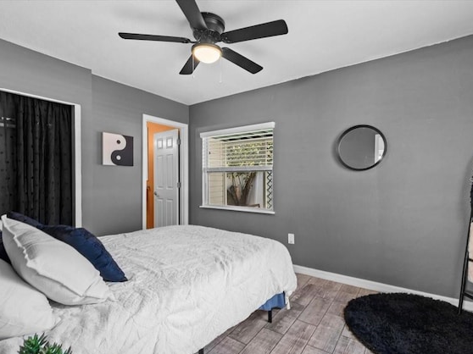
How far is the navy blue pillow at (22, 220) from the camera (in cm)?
160.4
